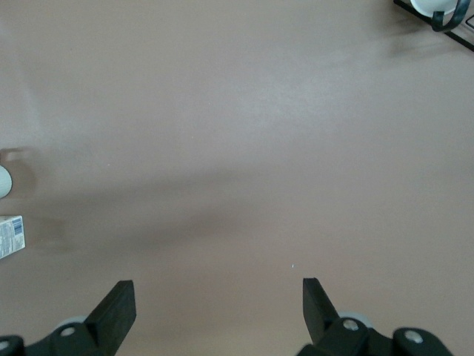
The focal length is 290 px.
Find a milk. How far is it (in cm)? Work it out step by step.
Position in the image: (11, 236)
Edges: (12, 216), (12, 253)
Size in pixels = 253 - 216 = 37 px
True size ≈ 7.5 cm
Distance = focal length · true size / size in pixels = 290 · 7.5 / 37 = 58.8 cm
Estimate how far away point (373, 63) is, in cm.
54.3
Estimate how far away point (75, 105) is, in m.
0.567
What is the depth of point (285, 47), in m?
0.541
